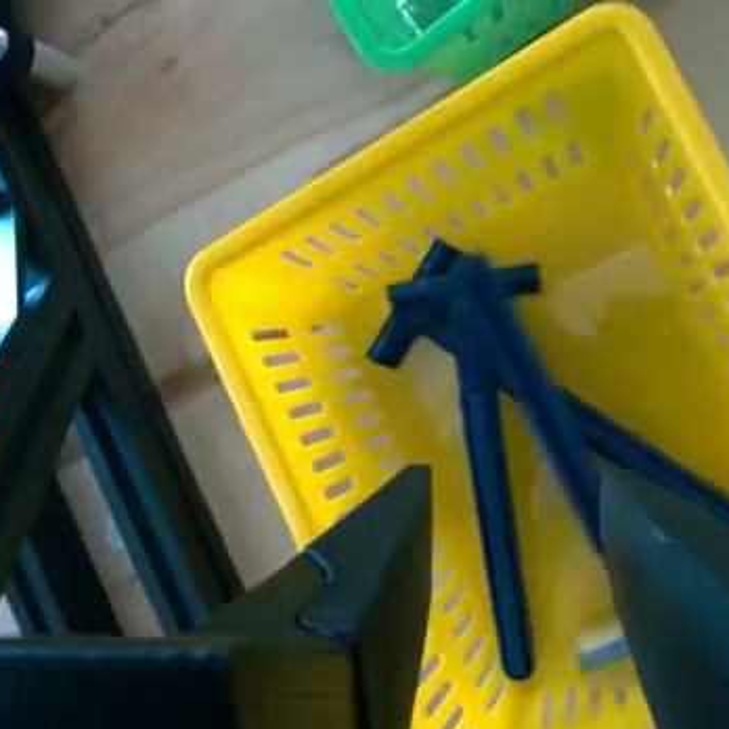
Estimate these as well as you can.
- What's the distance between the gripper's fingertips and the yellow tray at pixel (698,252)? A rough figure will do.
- Around 8 centimetres, I'd say.
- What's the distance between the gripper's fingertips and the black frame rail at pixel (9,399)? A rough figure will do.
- Around 15 centimetres, I'd say.
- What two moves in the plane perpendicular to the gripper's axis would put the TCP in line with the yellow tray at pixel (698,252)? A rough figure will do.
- It's 5 centimetres right and 3 centimetres up in the gripper's frame.
